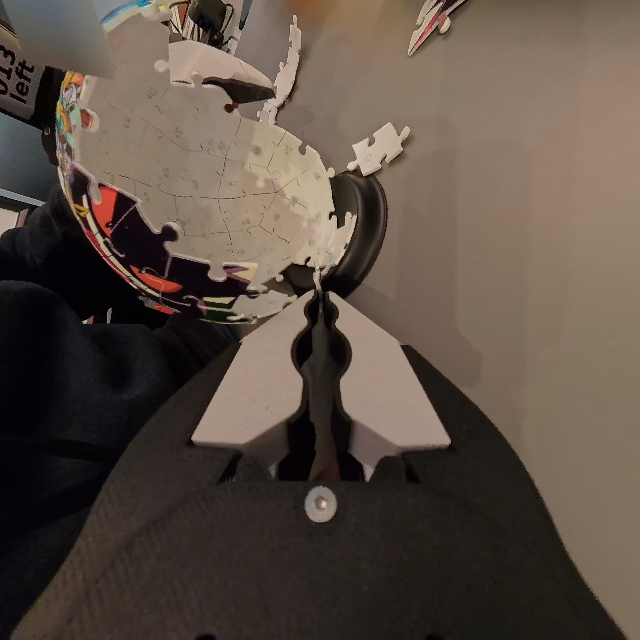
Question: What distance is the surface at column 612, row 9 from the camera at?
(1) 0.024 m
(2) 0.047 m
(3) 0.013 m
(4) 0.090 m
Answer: (4) 0.090 m

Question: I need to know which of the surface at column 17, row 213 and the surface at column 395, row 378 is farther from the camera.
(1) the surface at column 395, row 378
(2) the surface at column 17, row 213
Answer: (2) the surface at column 17, row 213

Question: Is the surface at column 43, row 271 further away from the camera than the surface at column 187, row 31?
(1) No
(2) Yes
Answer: (1) No

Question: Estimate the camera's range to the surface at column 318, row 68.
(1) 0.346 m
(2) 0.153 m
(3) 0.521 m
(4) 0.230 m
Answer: (4) 0.230 m

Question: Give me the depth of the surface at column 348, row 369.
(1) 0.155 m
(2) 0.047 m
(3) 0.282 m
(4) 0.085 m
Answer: (4) 0.085 m

